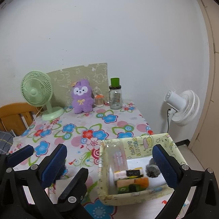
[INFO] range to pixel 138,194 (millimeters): 128
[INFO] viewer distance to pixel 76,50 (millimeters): 591
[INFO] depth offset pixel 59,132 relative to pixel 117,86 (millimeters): -120
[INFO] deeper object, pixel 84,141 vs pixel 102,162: pixel 84,141
